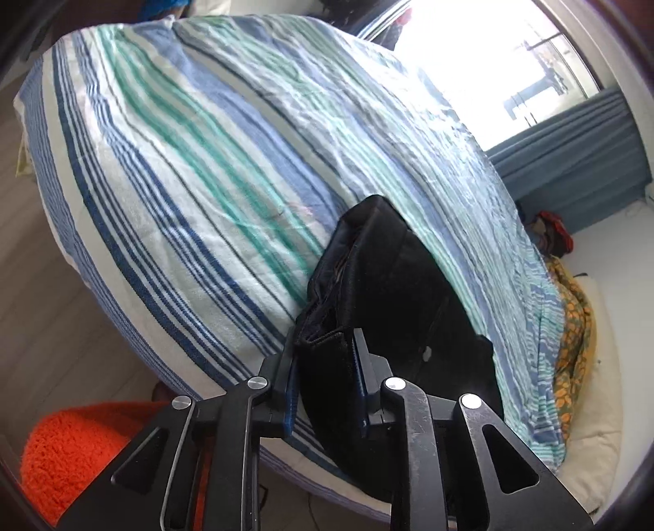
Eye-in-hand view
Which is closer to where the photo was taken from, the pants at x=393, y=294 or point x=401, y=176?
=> pants at x=393, y=294
